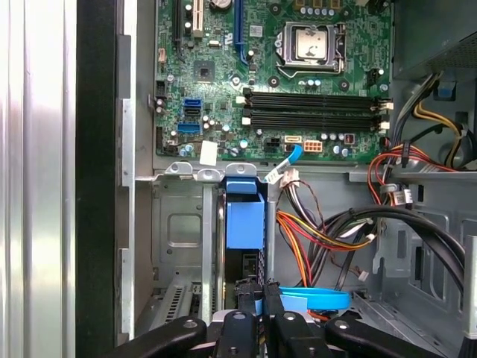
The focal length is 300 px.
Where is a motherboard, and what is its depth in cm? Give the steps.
Pixel: (261, 77)
Edges: (156, 81), (388, 81)
Apparent size = 388 - 156 = 232 px
Actual size ≈ 24.6 cm
Distance from the camera = focal length · actual size / apparent size = 300 · 24.6 / 232 = 31.8 cm
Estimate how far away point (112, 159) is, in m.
0.145
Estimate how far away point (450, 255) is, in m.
0.210
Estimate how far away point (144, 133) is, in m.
0.268
